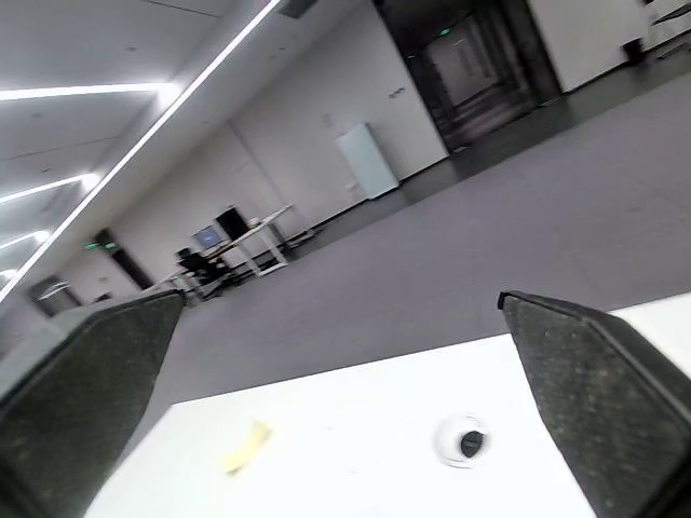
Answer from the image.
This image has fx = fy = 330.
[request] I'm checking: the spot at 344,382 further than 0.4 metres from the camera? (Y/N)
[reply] Y
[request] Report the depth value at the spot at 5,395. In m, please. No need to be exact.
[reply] 0.05 metres
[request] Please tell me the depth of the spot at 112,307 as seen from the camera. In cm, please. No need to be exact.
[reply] 7 centimetres
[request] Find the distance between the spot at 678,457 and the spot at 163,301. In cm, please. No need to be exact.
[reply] 11 centimetres
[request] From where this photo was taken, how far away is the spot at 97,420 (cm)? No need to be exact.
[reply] 6 centimetres
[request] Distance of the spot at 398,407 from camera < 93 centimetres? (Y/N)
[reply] Y
